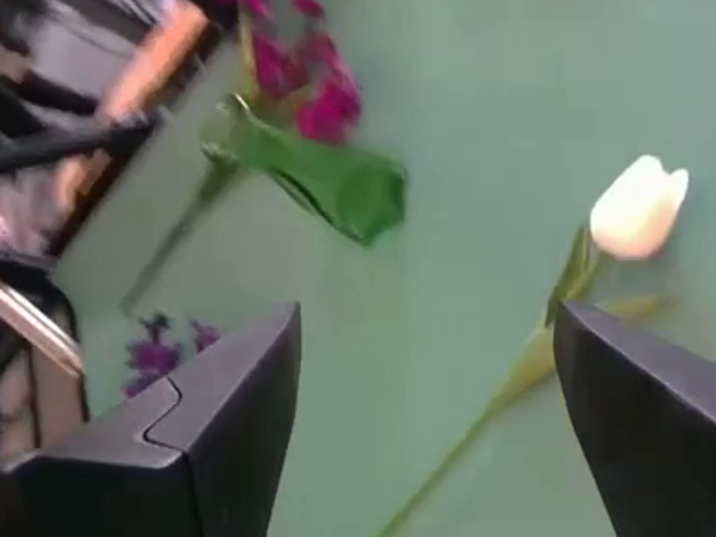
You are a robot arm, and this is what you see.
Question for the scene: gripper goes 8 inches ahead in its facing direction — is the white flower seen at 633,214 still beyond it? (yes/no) No.
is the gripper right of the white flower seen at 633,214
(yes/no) No.
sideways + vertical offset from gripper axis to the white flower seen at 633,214 Right 3.9 inches; down 1.3 inches.
